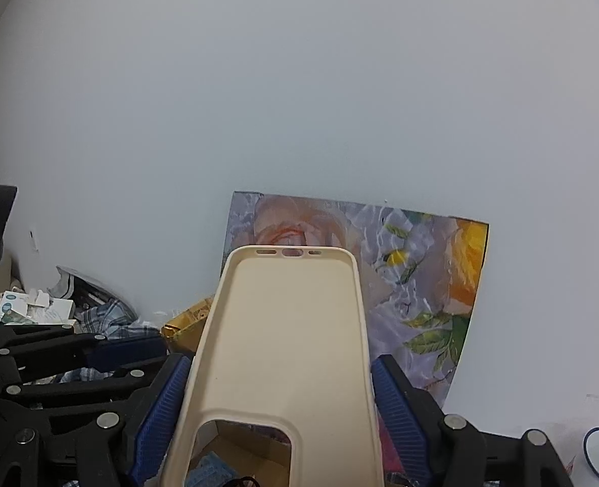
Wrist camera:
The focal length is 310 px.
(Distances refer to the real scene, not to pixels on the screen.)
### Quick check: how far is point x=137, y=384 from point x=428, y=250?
Point x=137, y=384 and point x=428, y=250 sit about 0.264 meters from each other.

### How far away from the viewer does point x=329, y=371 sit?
Point x=329, y=371 has a depth from the camera of 0.115 meters.

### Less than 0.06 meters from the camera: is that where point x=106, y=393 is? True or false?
false

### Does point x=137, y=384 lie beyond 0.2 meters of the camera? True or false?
false

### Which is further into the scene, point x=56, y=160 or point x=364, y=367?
Of the pair point x=56, y=160 and point x=364, y=367, the one farther out is point x=56, y=160.

